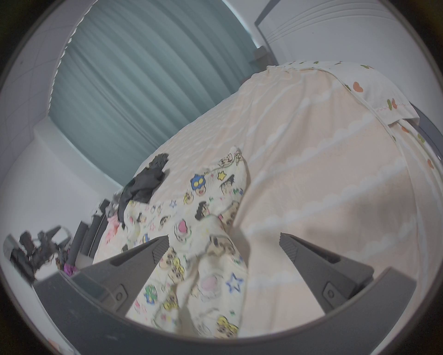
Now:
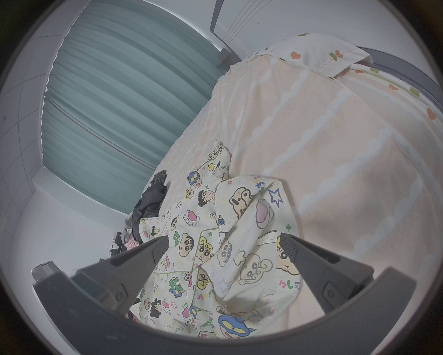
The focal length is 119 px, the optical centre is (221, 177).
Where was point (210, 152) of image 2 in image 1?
[223, 157]
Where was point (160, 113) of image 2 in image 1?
[178, 92]
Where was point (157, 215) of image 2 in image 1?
[147, 202]
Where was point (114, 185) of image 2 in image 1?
[112, 151]
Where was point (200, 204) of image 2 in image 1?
[197, 217]
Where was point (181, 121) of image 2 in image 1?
[197, 106]
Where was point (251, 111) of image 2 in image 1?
[294, 134]
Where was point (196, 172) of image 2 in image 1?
[202, 177]
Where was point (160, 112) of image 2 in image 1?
[178, 91]
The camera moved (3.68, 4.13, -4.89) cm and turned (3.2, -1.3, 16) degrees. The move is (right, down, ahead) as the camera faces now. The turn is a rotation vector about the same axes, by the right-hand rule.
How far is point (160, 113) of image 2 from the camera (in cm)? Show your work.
Match in image 1: (178, 92)
Lens distortion: too large to triangulate
Estimated depth ≈ 122.4 cm
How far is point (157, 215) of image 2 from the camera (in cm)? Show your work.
Match in image 1: (147, 202)
Lens distortion: too large to triangulate
Estimated depth ≈ 52.8 cm
